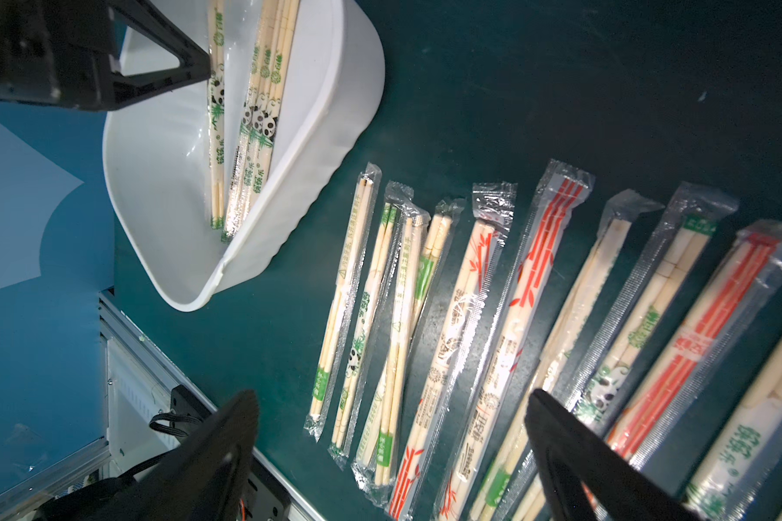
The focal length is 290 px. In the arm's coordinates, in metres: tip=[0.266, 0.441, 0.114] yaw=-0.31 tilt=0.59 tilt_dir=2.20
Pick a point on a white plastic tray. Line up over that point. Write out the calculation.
White plastic tray: at (155, 140)
Where the gripper would land: (462, 317)
Error right in the image ≈ -0.256 m
Error up in the image ≈ 0.115 m
Image right, in the arm's axes = (cos(yaw), sin(yaw)) = (cos(-0.31), sin(-0.31)) = (0.952, -0.305)
Image up, in the arm's axes = (-sin(yaw), cos(yaw)) = (0.305, 0.952)
Move = error right * image right + error up * image up = -0.256 * (0.952, -0.305) + 0.115 * (0.305, 0.952) = (-0.209, 0.188) m
New position = tip + move = (0.266, 0.441) + (-0.209, 0.188) = (0.057, 0.629) m
Length of the move = sqrt((-0.209)^2 + 0.188^2) = 0.281 m
Lined up before moving (within 0.02 m)? 0.281 >= 0.02, so no
